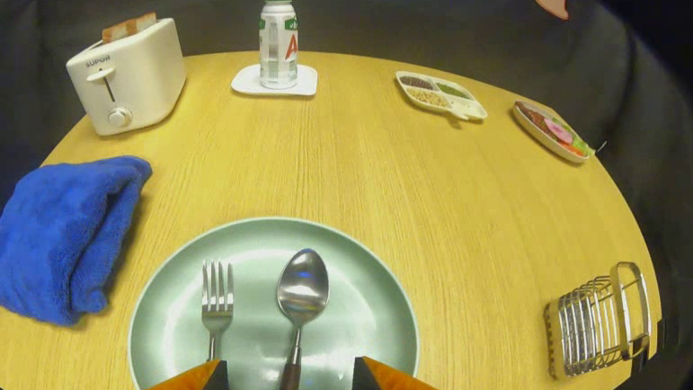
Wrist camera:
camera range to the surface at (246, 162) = 11.6 inches
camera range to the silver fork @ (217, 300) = 7.0 inches
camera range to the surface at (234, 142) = 12.4 inches
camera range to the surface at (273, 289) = 7.6 inches
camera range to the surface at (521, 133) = 19.3 inches
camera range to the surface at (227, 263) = 7.8 inches
